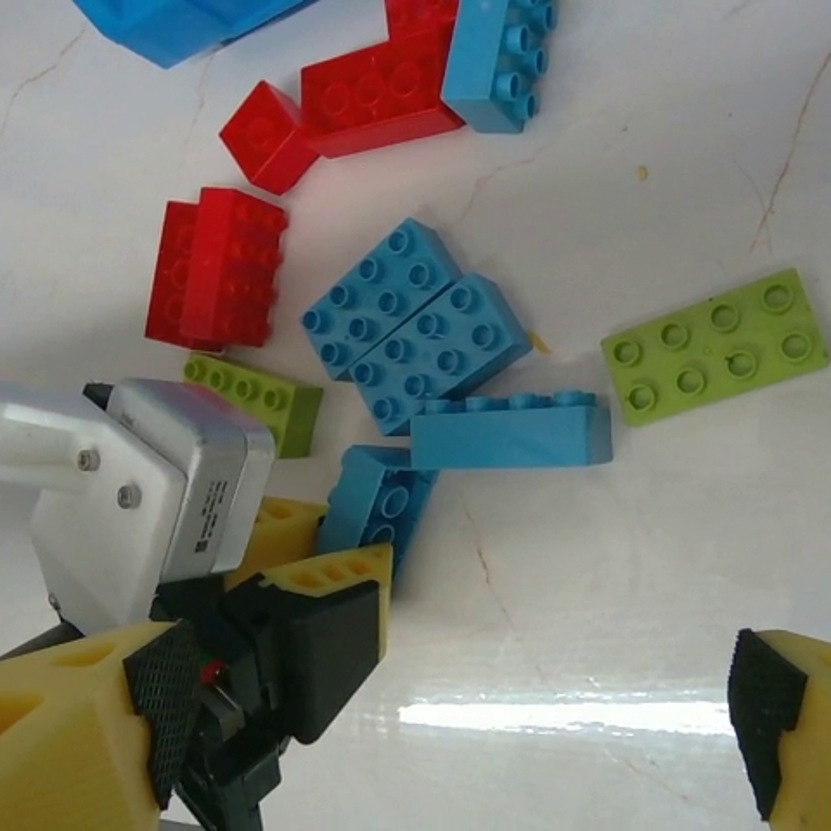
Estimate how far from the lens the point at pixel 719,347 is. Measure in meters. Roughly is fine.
That's 0.21 meters.
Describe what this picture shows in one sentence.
Red, blue and green toy building bricks lie scattered on a white marbled surface, with robot gripper parts with yellow and black fingers in view.
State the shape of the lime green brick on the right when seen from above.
Rectangular, with round studs
